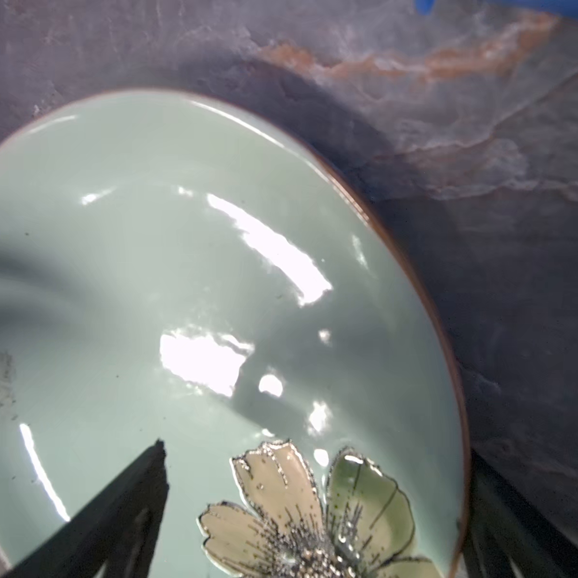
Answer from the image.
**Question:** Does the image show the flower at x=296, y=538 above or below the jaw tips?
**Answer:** below

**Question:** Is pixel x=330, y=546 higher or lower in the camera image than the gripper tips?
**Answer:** lower

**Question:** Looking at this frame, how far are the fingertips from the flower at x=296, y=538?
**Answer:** 0.036 m

